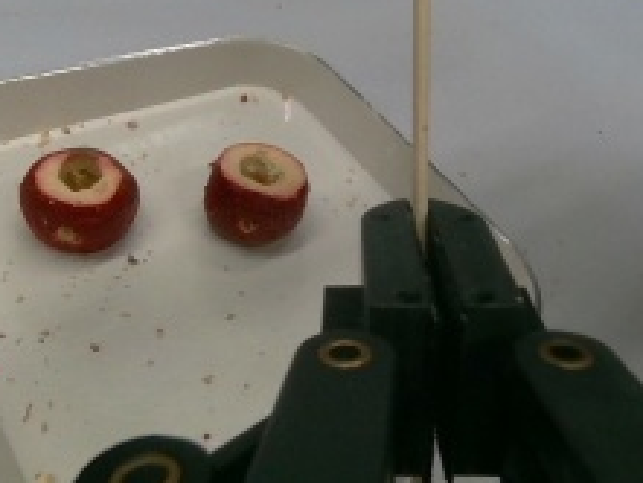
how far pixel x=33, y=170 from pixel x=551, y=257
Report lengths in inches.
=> 6.7
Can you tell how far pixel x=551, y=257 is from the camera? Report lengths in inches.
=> 8.8
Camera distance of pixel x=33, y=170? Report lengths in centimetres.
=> 16.7
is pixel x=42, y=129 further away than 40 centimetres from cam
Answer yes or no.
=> no
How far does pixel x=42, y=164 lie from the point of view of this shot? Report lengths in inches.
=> 6.7
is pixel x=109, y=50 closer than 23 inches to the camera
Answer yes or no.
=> yes
